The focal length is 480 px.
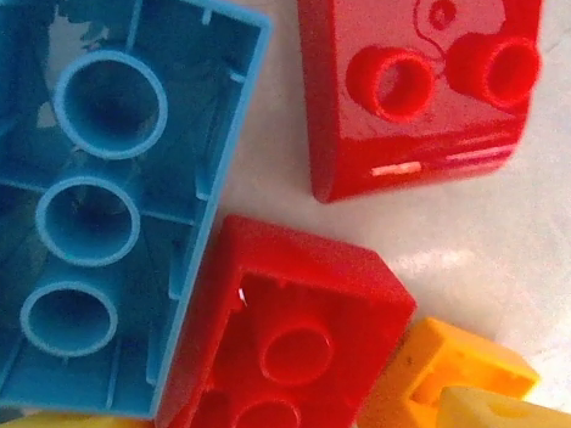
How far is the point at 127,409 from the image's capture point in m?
0.077

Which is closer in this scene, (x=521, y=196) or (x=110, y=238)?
(x=110, y=238)

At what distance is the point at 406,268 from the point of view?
4.11 inches

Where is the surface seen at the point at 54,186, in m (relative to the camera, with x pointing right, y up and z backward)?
(-0.032, 0.004, -0.066)

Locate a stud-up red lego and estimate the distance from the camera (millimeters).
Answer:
(432, 60), 67 millimeters

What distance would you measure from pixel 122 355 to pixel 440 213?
6.9 centimetres

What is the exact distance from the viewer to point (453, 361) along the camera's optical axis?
0.333 ft

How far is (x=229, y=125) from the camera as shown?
65 millimetres

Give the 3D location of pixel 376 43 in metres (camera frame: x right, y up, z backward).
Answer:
(0.012, 0.023, -0.065)

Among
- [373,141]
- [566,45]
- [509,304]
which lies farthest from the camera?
[509,304]

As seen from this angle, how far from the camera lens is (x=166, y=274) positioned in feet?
0.292

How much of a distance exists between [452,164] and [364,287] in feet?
0.081

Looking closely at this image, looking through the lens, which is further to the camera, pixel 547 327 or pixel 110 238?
pixel 547 327

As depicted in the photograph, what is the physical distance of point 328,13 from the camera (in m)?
0.065

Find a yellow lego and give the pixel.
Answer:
(449, 381)

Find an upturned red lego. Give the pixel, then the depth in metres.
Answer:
(275, 387), 0.084 metres

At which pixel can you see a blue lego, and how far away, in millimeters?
(93,180), 67 millimeters

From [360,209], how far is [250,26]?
0.145 ft

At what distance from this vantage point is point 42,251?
85mm

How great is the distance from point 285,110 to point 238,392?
50 mm

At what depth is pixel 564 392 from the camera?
0.134 metres
